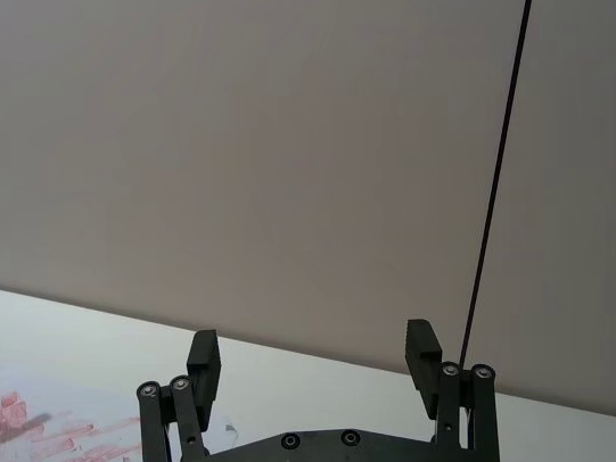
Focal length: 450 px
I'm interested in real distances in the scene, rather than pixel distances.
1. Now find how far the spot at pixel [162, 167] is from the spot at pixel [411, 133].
27.4 centimeters
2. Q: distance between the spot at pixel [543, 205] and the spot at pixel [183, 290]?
40.6 centimeters
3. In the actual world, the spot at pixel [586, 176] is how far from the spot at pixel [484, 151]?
7.6 centimeters
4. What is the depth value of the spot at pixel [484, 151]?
36.0 centimeters
